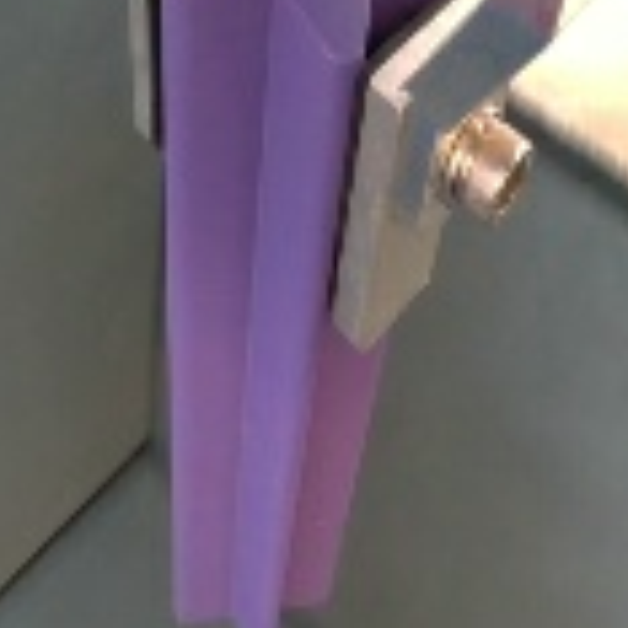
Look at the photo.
In camera coordinates, pixel column 67, row 56 has a depth of 43.6 cm.
In this image, the depth of pixel column 271, row 356 is roughly 16.9 cm.
Straight-line distance, pixel column 174, row 131 to pixel column 2, row 517: 31.3 cm.
